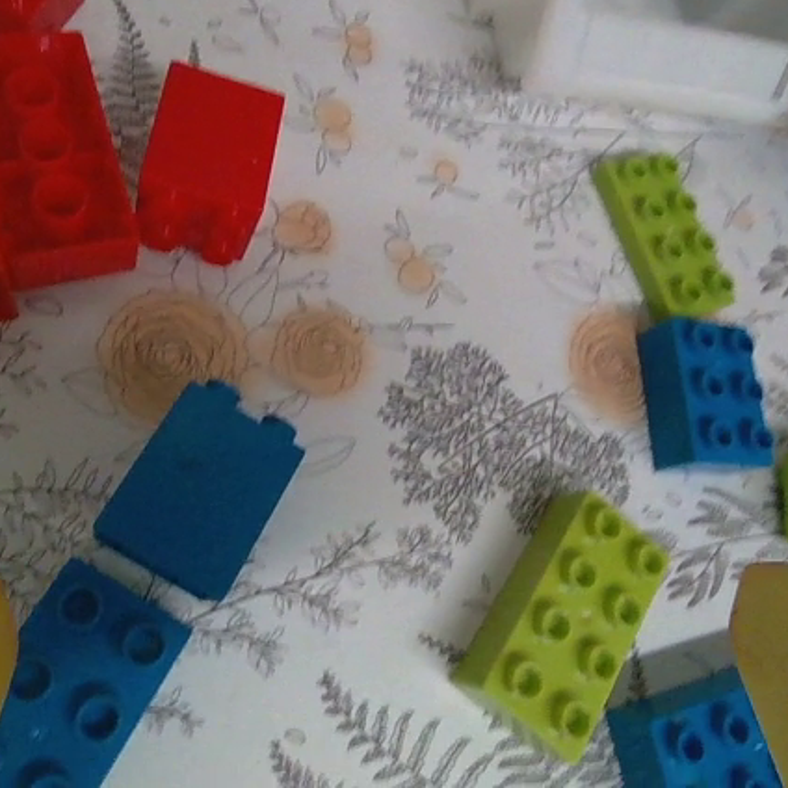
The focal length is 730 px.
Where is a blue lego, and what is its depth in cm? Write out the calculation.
Pixel: (188, 513)
Endpoints: (152, 572), (246, 414)
Size in the image = √((246 - 152)² + (572 - 414)²) = 184 px
Physical size ≈ 3.9 cm
Depth = focal length · physical size / size in the image = 730 · 3.9 / 184 = 15.5 cm
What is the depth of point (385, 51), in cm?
25.8
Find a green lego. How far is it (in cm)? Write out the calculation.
Pixel: (547, 653)
Endpoints: (511, 724), (627, 523)
Size in the image = √((627 - 511)² + (724 - 523)²) = 232 px
Physical size ≈ 6.3 cm
Depth = focal length · physical size / size in the image = 730 · 6.3 / 232 = 19.8 cm
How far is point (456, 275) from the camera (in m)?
0.237
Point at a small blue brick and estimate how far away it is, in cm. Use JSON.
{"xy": [101, 649], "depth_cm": 15.1}
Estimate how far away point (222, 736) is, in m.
0.173
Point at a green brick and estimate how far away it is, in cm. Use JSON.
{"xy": [668, 244], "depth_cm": 25.6}
